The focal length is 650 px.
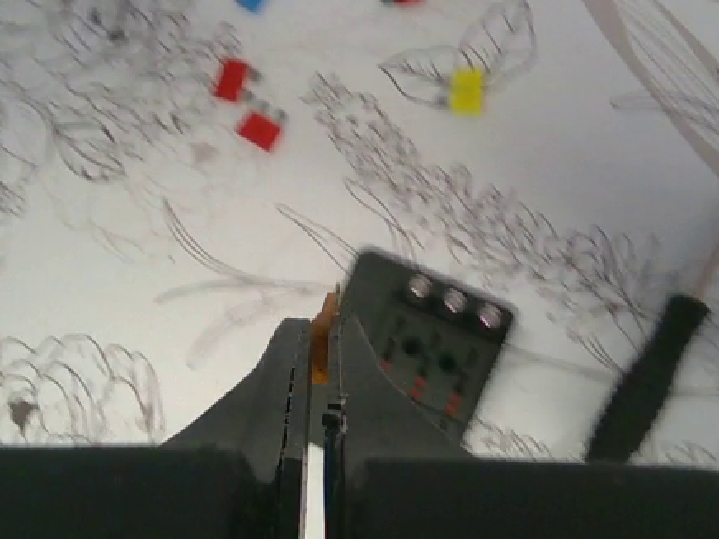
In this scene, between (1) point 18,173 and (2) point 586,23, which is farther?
(1) point 18,173

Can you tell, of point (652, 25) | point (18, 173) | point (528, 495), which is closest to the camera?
point (528, 495)

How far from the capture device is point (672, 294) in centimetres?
25.7

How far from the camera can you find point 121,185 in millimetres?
305

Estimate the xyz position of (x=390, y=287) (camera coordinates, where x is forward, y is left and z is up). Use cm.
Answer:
(27.3, -1.3, -0.7)

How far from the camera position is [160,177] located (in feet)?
0.987

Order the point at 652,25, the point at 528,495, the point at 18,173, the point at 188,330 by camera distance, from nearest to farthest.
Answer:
the point at 528,495 < the point at 652,25 < the point at 188,330 < the point at 18,173

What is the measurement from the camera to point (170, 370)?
0.296 m

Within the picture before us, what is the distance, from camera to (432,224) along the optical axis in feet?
0.908

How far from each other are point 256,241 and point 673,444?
189mm

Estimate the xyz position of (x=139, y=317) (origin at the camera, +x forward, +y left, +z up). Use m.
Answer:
(0.300, 0.103, -0.022)

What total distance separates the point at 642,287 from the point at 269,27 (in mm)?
196

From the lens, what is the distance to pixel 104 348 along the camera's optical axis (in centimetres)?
30.2

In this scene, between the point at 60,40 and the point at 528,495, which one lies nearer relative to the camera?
the point at 528,495

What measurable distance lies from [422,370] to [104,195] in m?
0.173

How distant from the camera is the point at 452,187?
27.6 centimetres

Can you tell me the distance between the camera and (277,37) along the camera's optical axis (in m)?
0.293

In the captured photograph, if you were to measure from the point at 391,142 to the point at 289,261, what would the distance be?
69mm

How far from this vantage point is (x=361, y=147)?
28.4cm

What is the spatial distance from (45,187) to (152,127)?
6.4 centimetres

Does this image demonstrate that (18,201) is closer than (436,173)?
No

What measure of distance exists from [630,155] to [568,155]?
24mm

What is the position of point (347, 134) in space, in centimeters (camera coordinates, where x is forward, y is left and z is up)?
(28.5, 0.6, 6.0)
